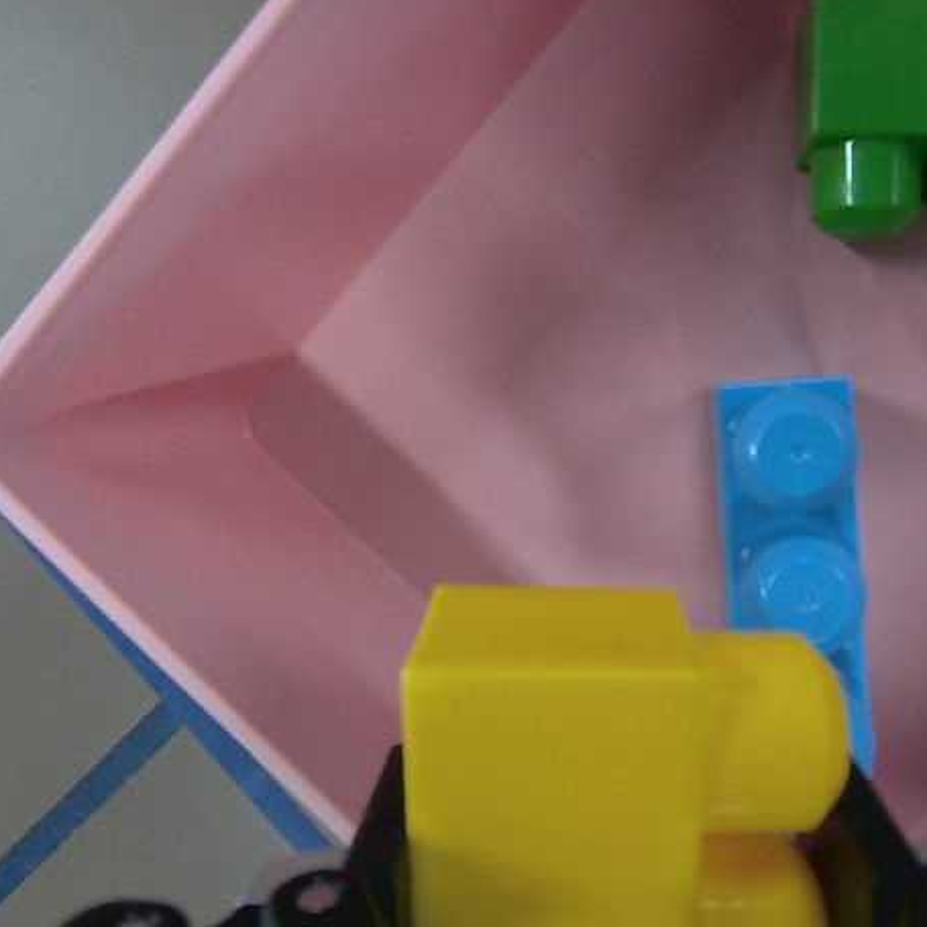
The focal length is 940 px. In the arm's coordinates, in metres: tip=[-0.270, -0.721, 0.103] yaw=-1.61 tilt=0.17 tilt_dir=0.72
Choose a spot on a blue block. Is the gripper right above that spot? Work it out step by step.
Blue block: at (787, 439)
Spot straight below the gripper: (624, 780)
Error right in the picture ≈ 0.033 m
Error up in the picture ≈ 0.057 m
Picture right, in the arm's axes = (cos(yaw), sin(yaw)) = (cos(-1.61), sin(-1.61)) = (-0.039, -0.999)
Picture up, in the arm's axes = (-sin(yaw), cos(yaw)) = (0.999, -0.039)
Move = error right * picture right + error up * picture up = 0.033 * (-0.039, -0.999) + 0.057 * (0.999, -0.039) = (0.056, -0.035) m
Goal = tip + move = (-0.270, -0.721) + (0.056, -0.035) = (-0.214, -0.756) m
Distance to move = sqrt(0.056^2 + (-0.035)^2) = 0.066 m
Lined up (within 0.02 m)? 0.066 >= 0.02, so no
